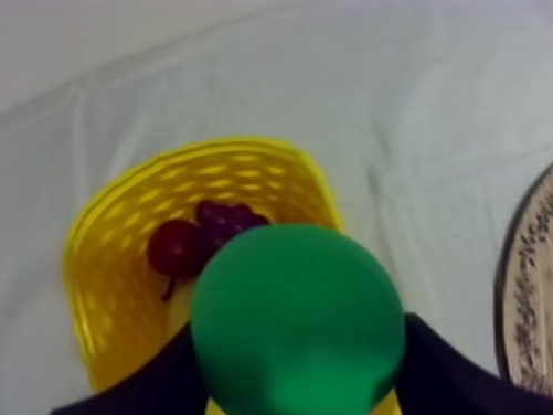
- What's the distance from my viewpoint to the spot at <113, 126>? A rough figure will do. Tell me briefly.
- Around 42 centimetres.
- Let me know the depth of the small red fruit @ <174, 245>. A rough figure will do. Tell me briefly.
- About 34 centimetres from the camera.
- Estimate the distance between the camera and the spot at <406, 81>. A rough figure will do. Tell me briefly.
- The spot at <406, 81> sits about 40 centimetres away.
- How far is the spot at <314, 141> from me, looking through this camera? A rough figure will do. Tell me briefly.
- About 39 centimetres.
